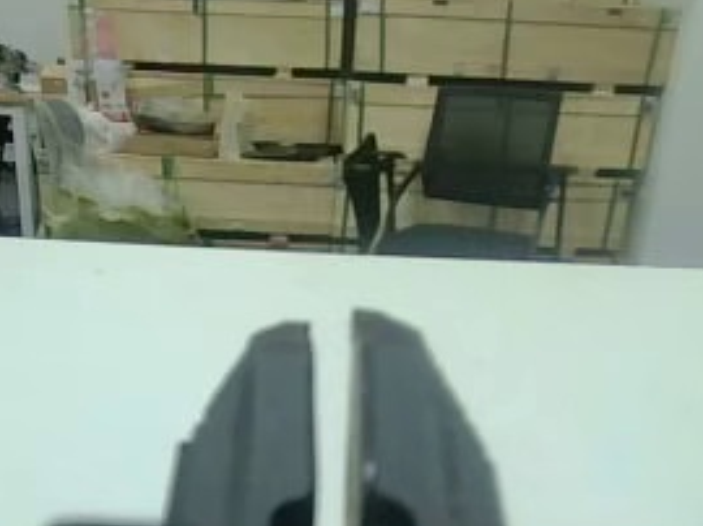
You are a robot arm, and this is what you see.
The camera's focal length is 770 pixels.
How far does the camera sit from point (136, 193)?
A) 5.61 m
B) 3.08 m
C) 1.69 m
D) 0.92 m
B
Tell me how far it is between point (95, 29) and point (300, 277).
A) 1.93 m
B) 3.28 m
B
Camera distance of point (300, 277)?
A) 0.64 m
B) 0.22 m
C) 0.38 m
A
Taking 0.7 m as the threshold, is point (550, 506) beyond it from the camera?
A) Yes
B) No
B
